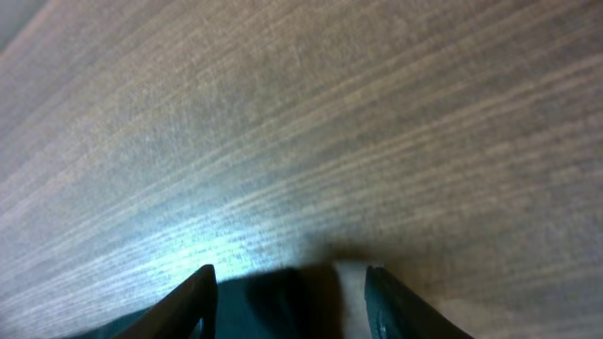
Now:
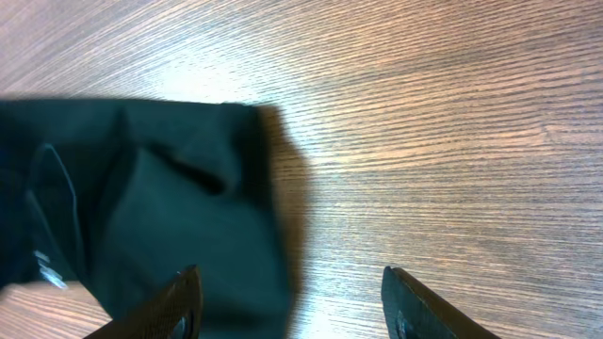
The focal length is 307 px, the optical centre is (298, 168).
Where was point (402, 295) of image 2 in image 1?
on the gripper
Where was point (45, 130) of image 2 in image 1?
out of view
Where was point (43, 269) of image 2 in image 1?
out of view
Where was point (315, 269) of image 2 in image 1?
out of view
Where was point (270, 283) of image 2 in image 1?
out of view
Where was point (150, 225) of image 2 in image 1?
out of view
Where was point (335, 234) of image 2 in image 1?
out of view
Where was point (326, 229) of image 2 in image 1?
out of view
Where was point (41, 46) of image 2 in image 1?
out of view
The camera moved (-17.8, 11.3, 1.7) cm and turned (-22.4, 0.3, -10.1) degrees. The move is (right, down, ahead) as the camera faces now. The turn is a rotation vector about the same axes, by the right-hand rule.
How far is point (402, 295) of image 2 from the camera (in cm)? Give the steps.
Same point in image 1: it moves with the camera, so can't triangulate
Depth ≈ 7.9 cm
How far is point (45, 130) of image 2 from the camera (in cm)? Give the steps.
Same point in image 1: out of view, so can't triangulate
Depth ≈ 31.4 cm
